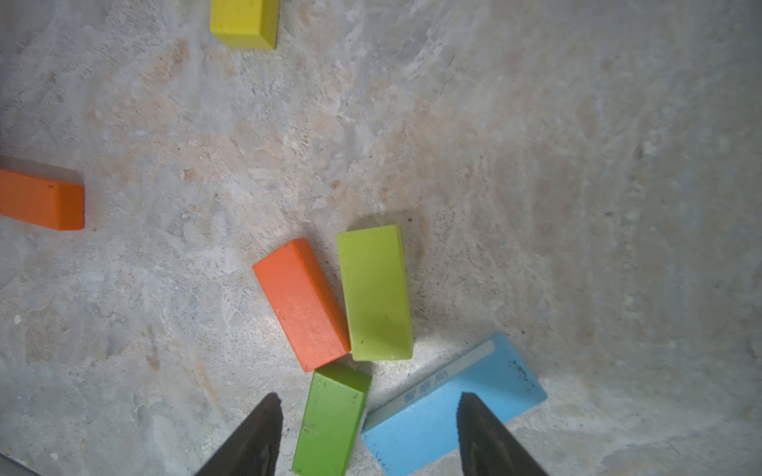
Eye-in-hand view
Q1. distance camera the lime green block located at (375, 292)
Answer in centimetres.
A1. I'd estimate 12.9 centimetres.

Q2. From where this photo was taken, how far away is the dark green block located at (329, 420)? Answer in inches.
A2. 5.7 inches from the camera.

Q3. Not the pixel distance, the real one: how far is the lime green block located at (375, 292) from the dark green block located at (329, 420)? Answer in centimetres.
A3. 7.2 centimetres

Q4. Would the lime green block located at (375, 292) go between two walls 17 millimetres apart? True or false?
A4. false

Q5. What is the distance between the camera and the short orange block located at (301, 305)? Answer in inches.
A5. It's roughly 5.5 inches from the lens.

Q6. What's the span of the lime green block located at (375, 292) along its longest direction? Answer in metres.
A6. 0.061 metres.

